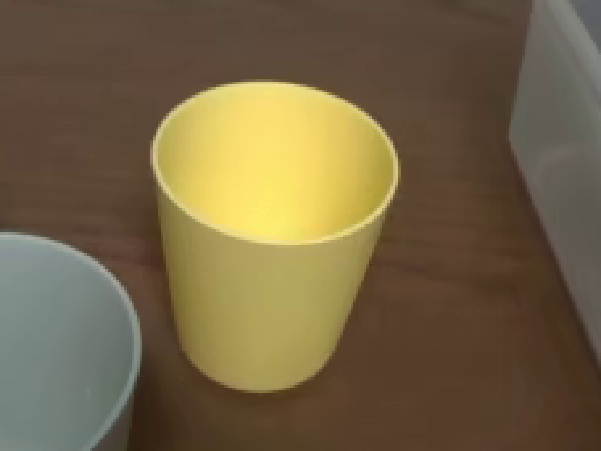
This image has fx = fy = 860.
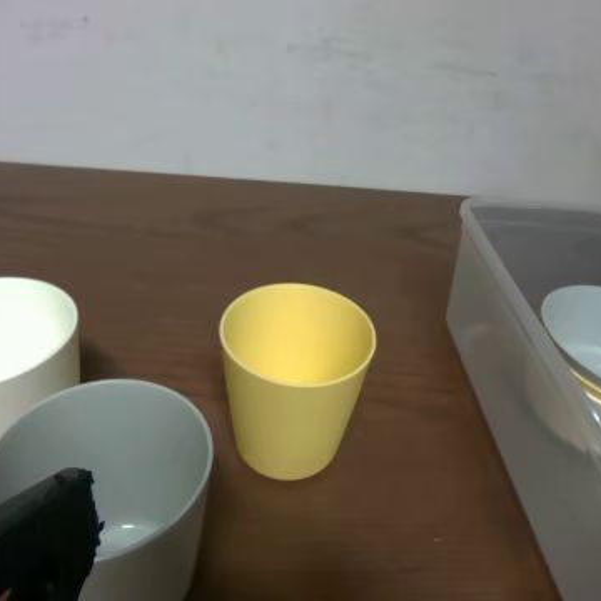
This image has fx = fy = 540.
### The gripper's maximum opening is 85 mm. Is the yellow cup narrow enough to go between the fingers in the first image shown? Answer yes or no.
yes

